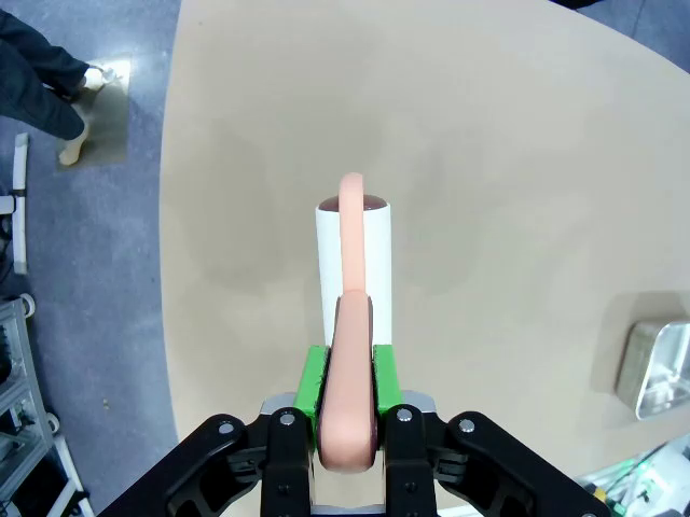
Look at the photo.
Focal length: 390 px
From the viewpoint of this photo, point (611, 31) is 33.6cm away.
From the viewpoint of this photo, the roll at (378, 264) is 20.9cm away.
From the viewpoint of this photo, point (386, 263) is 21.4cm away.
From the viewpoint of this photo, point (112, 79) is 100.7cm away.
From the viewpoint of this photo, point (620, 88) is 34.8cm away.
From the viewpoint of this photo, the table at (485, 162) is 33.9cm away.
